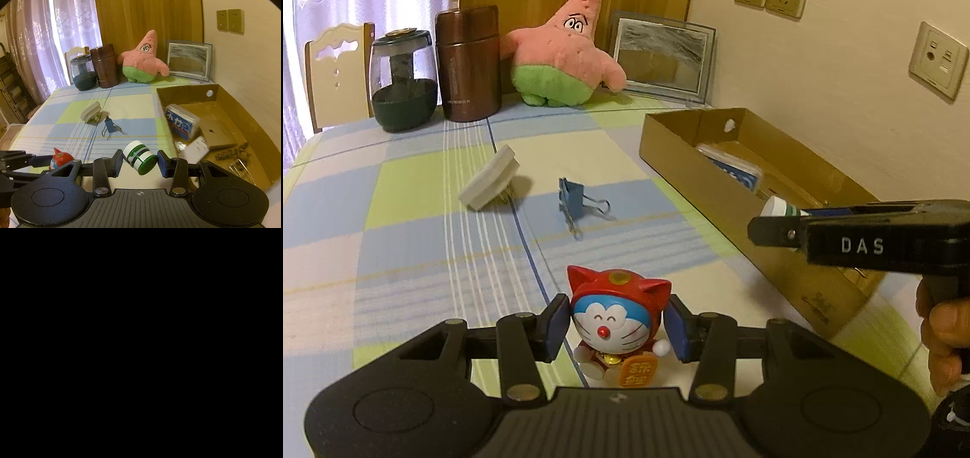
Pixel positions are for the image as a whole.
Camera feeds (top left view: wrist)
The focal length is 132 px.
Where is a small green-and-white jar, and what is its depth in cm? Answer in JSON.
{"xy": [140, 158], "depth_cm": 12.4}
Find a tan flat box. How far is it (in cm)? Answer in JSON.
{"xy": [217, 135], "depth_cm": 25.9}
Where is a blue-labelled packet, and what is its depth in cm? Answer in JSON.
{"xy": [181, 122], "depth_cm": 27.0}
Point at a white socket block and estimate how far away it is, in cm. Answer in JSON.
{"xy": [196, 149], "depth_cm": 24.2}
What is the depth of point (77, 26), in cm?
106.2
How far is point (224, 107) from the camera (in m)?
0.345
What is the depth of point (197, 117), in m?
0.261
